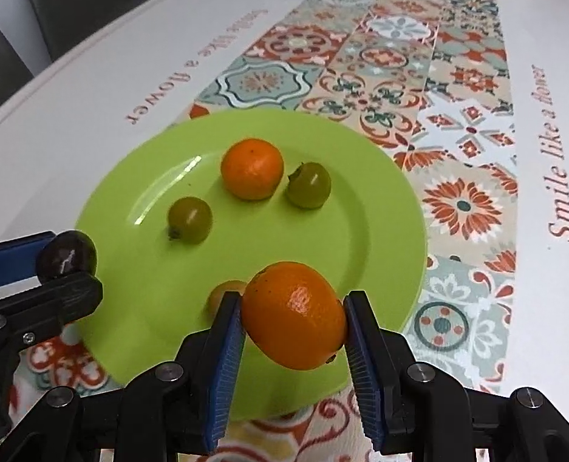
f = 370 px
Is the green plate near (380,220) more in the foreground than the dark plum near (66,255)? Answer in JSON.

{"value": false}

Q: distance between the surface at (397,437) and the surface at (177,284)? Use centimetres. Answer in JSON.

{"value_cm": 17.0}

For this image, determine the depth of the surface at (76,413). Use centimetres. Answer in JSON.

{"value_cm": 6.6}

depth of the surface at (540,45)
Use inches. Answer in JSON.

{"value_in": 15.2}

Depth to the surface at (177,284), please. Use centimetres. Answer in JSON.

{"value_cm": 21.4}

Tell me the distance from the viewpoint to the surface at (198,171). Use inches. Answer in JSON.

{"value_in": 10.4}

